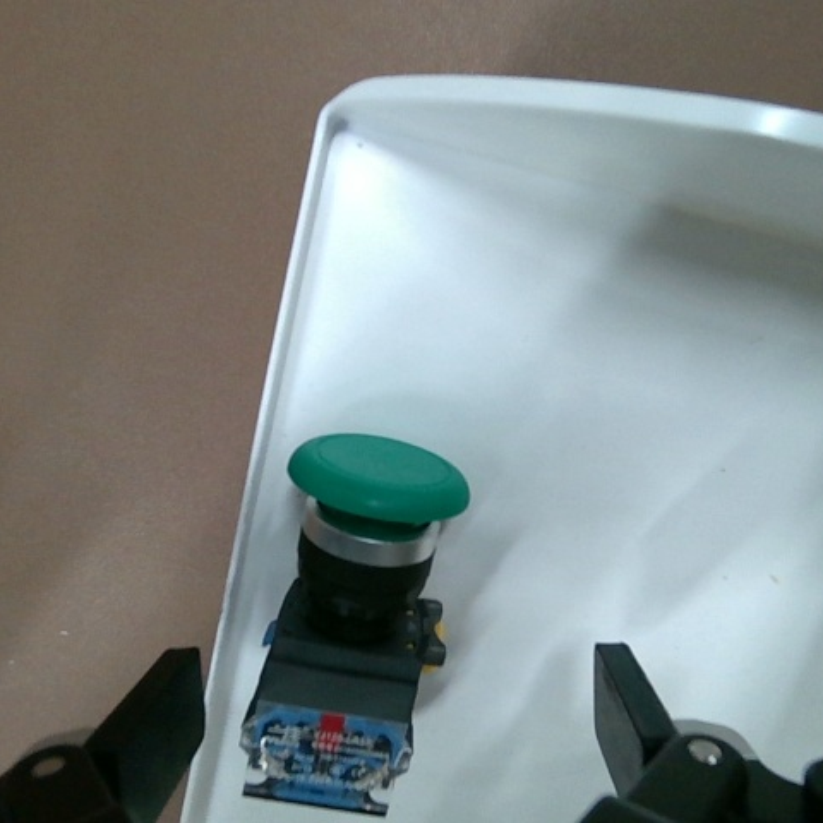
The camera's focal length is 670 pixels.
The gripper is lined up with the button at <374, 566> once it moves 5 millimeters to the left and 26 millimeters up.
